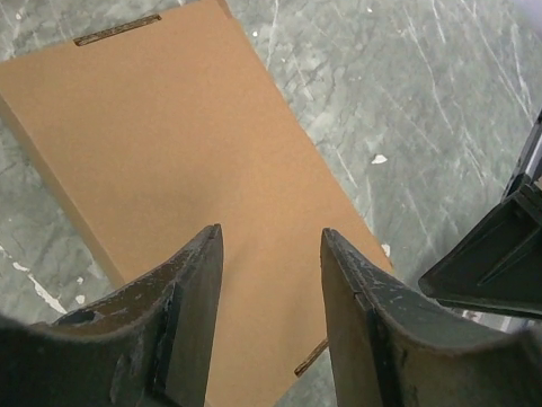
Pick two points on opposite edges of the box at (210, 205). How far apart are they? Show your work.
True span ≈ 19.9 cm
Edges: (97, 34), (312, 359)
Span in the image = √((312 - 97)² + (359 - 34)²) = 390 px
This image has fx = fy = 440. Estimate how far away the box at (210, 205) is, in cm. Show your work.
Distance = focal length × true span / span in the image = 440 × 19.9 / 390 = 22.5 cm
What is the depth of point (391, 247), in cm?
32.1
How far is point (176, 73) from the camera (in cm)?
23.5
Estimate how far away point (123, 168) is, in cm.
20.6
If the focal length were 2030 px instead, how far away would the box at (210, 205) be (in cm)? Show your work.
Distance = focal length × true span / span in the image = 2030 × 19.9 / 390 = 103.6 cm
